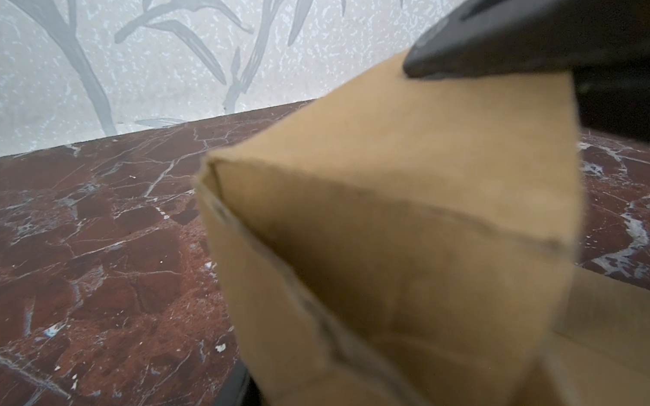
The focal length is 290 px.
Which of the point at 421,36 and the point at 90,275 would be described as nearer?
the point at 421,36

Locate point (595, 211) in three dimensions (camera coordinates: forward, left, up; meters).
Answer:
(0.280, -0.247, -0.007)

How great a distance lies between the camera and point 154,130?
1.523 feet

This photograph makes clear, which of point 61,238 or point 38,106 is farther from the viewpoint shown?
point 38,106

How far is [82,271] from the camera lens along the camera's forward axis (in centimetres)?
23.5

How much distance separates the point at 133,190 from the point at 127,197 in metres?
0.015

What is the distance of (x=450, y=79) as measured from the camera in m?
0.065

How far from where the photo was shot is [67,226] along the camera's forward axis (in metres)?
0.281

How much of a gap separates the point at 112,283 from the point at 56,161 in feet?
0.967

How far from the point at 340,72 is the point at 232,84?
218 millimetres

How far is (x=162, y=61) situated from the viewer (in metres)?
0.468

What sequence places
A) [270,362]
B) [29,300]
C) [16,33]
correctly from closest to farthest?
1. [270,362]
2. [29,300]
3. [16,33]

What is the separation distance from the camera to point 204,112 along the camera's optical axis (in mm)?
529

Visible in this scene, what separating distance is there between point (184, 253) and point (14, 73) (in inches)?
17.01

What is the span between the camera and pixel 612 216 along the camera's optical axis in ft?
0.899

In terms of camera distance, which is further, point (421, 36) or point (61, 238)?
point (61, 238)

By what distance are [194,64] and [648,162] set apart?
0.629m

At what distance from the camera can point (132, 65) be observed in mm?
454

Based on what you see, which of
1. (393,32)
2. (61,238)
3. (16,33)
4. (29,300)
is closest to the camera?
(29,300)

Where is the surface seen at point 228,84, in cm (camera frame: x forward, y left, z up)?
(52.4, 17.8, 20.4)

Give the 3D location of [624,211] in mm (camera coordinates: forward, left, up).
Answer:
(278, -270, -7)

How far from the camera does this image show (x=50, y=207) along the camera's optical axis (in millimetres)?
307

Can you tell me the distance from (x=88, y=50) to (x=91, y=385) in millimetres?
469
